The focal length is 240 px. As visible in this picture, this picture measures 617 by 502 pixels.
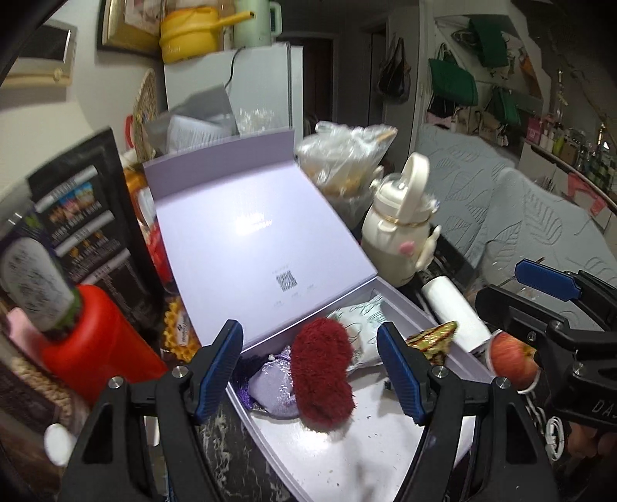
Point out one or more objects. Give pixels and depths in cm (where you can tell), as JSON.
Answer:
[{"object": "lilac box", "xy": [386, 460]}, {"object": "apple", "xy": [511, 361]}, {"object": "red bottle", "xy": [93, 344]}, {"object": "black bag", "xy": [81, 232]}, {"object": "white printed pouch", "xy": [361, 321], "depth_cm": 24.3}, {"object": "white roll", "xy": [455, 309], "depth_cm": 28.4}]

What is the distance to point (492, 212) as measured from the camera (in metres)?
0.398

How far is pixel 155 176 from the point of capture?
0.792 ft

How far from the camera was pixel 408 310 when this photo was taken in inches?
10.48

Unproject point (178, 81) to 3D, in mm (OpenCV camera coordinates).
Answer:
(-451, -629, 555)

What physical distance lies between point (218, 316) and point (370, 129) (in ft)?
1.241

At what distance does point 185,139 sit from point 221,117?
0.078 m

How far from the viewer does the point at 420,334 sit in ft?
0.713

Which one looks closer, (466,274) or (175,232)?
(175,232)

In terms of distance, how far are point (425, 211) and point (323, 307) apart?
6.81 inches

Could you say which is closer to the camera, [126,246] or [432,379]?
[432,379]

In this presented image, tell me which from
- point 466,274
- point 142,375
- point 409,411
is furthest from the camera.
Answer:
point 466,274

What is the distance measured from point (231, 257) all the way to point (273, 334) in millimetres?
96

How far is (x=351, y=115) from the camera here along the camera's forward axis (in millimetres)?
2828

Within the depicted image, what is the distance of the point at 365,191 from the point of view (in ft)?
1.324

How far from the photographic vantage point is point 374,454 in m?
0.173

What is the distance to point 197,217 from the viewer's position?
266 millimetres

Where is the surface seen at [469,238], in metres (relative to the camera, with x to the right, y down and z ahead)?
(0.486, -0.068, 0.586)
